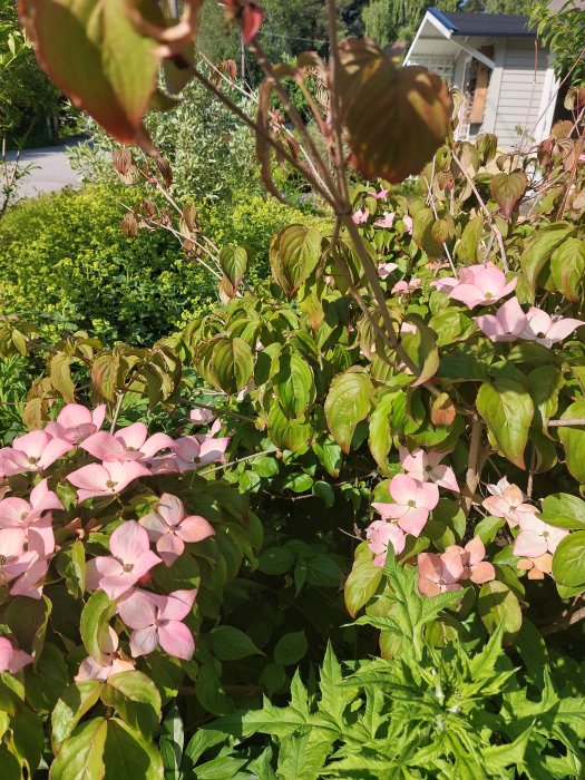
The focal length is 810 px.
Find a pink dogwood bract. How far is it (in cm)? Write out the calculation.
Position in the image: (126, 444)
Endpoints: (81, 447), (172, 440)
Size in pixels = sqrt((172 - 81)^2 + (447 - 440)^2) = 91 px
True size ≈ 8.0 cm
Distance from the camera = focal length * true size / size in pixels = 810 * 8.0 / 91 = 71.2 cm
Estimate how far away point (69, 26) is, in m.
0.635
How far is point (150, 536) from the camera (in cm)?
69.8
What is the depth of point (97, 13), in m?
0.635
